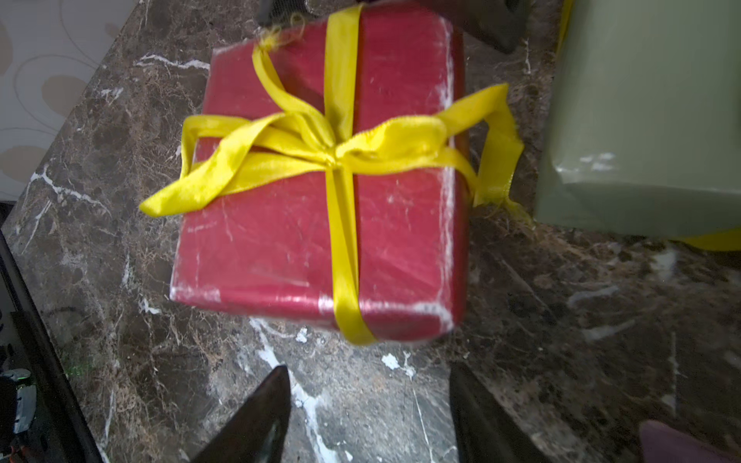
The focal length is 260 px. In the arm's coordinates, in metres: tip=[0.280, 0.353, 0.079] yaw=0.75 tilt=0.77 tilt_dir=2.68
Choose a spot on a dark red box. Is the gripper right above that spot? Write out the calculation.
Dark red box: pixel (279, 247)
Going straight down, the gripper lands at: (405, 347)
Gap right in the picture ≈ -0.031 m
Gap up in the picture ≈ 0.043 m
Picture right, in the arm's axes = (cos(yaw), sin(yaw)) = (cos(0.75), sin(0.75)) = (0.732, 0.682)
Picture up, in the arm's axes = (-sin(yaw), cos(yaw)) = (-0.682, 0.732)
Move = gap right × picture right + gap up × picture up = -0.031 × (0.732, 0.682) + 0.043 × (-0.682, 0.732) = (-0.052, 0.010) m
New position = tip + move = (0.280, 0.353) + (-0.052, 0.010) = (0.228, 0.363) m
Length of the move = √((-0.052)² + 0.010²) = 0.053 m
Lined up (within 0.02 m)? 0.053 ≥ 0.02, so no
